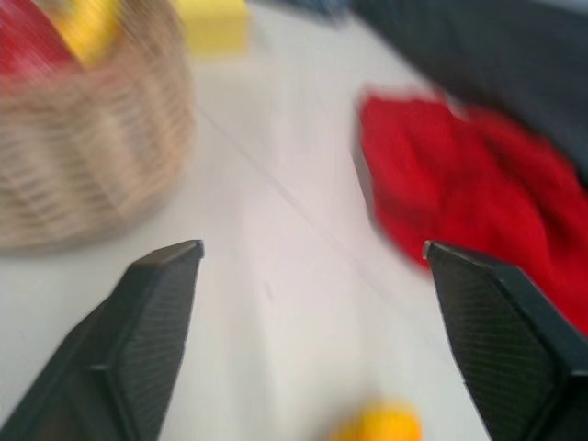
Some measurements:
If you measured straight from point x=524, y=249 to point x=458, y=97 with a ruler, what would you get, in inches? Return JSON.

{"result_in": 8.5}

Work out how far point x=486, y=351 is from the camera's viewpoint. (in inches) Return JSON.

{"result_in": 2.8}

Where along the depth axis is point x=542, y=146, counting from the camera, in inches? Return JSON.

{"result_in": 13.0}

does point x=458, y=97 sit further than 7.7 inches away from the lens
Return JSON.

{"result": true}

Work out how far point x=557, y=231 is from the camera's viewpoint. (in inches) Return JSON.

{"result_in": 11.8}

